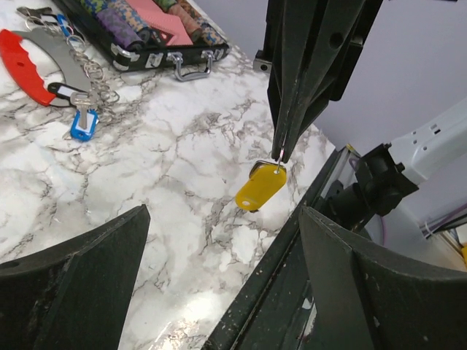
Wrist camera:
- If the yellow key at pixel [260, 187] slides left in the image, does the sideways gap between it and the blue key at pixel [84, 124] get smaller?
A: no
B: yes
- B
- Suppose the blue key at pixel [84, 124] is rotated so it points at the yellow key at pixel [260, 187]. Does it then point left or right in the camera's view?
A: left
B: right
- B
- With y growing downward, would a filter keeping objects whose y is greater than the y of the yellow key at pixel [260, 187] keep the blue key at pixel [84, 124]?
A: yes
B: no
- B
